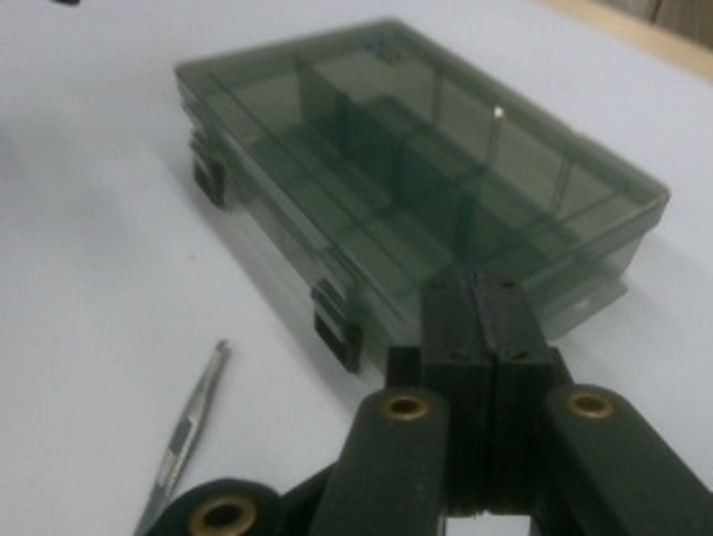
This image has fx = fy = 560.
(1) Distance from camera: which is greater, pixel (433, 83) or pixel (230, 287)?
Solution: pixel (433, 83)
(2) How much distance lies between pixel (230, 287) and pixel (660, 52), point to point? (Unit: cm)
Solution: 41.1
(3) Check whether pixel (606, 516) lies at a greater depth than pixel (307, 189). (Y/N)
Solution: N.
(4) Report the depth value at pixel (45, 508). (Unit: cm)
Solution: 18.7
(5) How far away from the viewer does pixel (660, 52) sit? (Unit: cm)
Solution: 44.6
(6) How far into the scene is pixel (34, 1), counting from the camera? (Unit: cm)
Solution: 45.7
